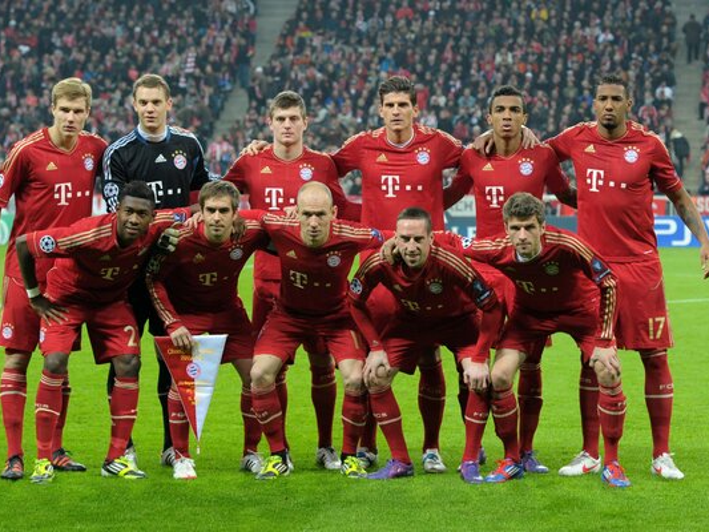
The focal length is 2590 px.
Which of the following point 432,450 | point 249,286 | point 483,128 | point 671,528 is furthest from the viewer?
point 483,128

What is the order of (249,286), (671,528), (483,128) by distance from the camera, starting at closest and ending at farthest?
(671,528)
(249,286)
(483,128)

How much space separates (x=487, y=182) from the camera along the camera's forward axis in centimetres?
1677

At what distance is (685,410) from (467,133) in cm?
4685

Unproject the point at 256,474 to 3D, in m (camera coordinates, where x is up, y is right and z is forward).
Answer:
(-1.26, -0.60, 15.73)

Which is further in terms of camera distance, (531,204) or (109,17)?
(109,17)

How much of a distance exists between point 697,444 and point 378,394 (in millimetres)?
2811

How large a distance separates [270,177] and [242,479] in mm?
2632

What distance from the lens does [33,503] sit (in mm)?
14077

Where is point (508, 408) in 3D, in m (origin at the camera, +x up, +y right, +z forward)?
(-0.85, 0.91, 15.35)

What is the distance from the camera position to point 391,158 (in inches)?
676

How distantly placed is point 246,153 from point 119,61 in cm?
5616

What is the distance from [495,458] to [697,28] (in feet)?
184

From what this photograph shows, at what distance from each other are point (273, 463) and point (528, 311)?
1.80m

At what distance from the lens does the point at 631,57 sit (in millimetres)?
71104

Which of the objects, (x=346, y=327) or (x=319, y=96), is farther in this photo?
(x=319, y=96)

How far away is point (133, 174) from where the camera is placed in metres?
16.4

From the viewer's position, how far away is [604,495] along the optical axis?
1444 cm

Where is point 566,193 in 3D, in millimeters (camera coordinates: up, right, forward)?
(482, 1406, 17227)

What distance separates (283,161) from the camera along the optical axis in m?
17.3

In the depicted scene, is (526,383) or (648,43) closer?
(526,383)

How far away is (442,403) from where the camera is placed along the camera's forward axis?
649 inches

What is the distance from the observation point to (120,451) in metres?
15.6
